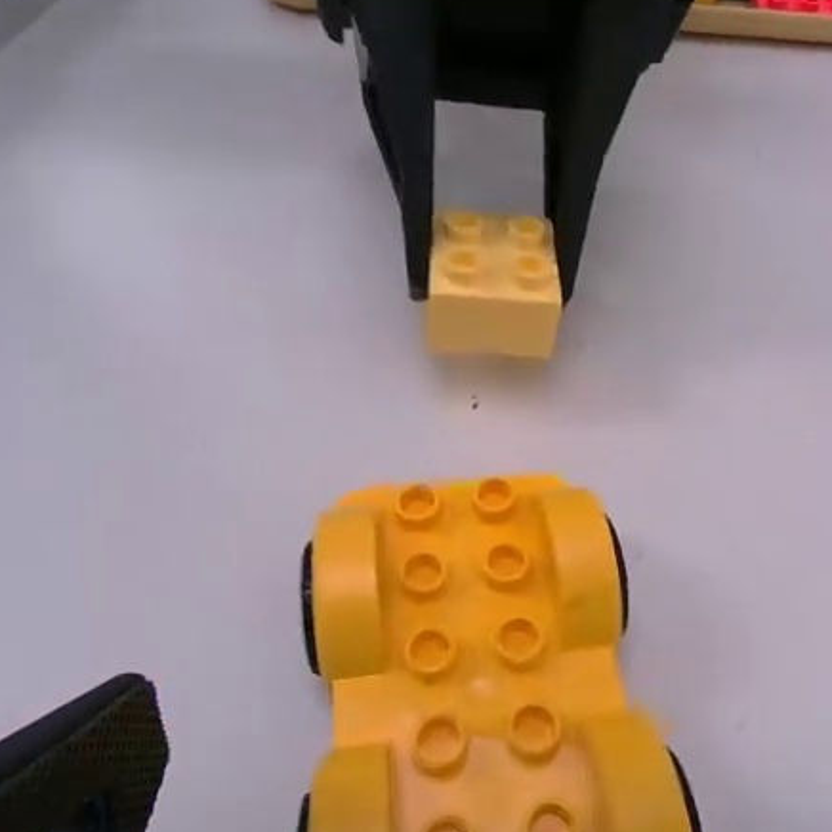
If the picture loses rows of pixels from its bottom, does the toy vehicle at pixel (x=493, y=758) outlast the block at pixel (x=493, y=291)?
no

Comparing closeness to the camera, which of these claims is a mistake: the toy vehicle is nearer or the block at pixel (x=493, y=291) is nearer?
the block is nearer

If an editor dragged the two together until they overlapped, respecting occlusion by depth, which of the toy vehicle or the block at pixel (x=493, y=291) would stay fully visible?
the toy vehicle

